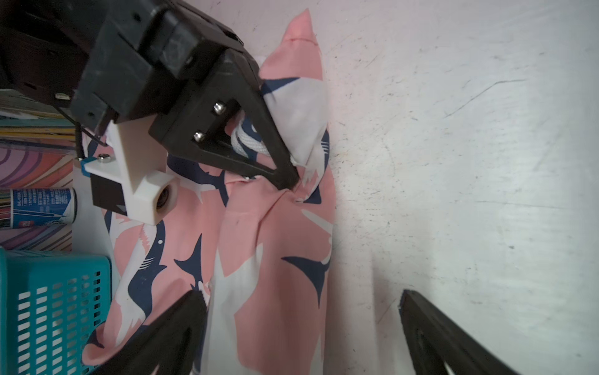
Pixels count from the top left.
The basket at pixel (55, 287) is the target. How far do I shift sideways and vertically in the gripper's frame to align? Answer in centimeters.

left by 31.1; down by 14.0

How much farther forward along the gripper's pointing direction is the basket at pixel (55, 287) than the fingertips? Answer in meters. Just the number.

0.119

